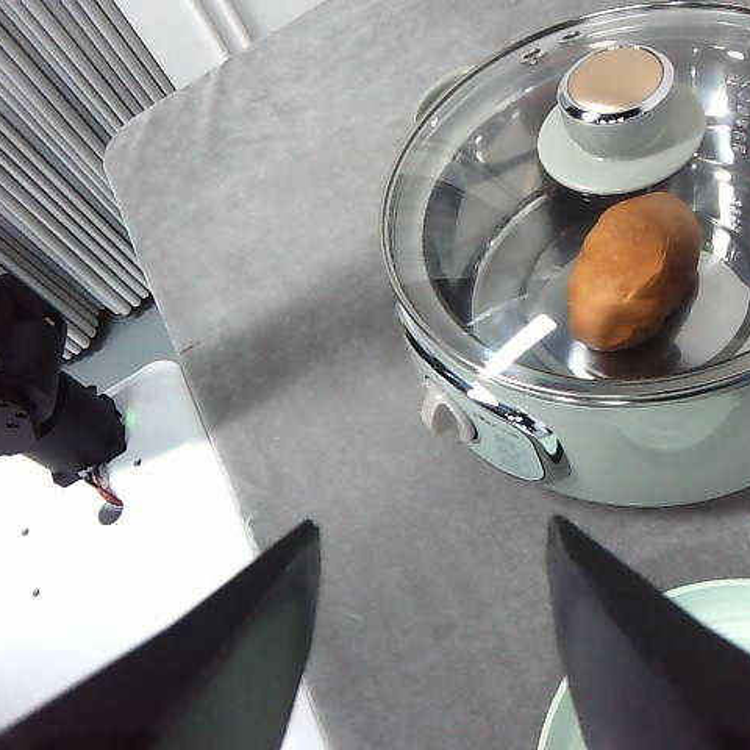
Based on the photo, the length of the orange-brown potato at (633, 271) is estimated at 3.5 inches.
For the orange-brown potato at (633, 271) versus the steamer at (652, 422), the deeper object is the orange-brown potato.
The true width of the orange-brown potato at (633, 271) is 2.4 inches.
